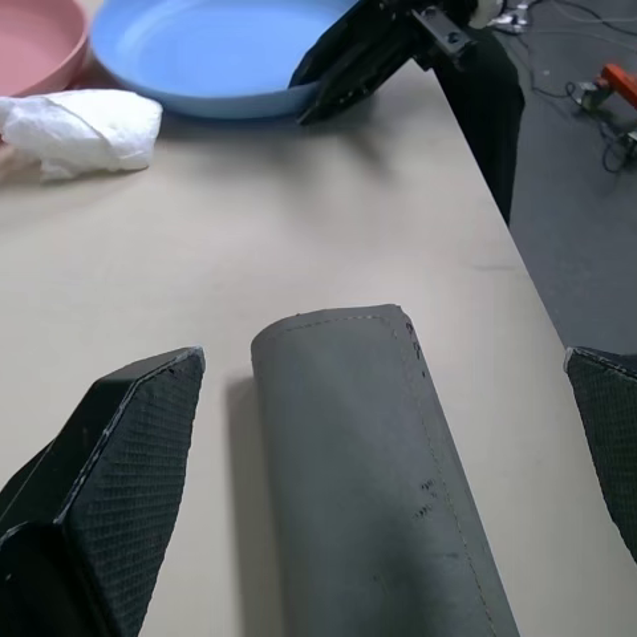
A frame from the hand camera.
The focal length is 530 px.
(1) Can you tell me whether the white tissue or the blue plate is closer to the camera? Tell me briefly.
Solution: Pretty sure it's the white tissue.
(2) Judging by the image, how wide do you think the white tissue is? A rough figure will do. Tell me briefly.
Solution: My estimate is 41 mm.
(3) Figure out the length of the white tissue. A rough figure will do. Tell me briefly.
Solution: 73 mm or so.
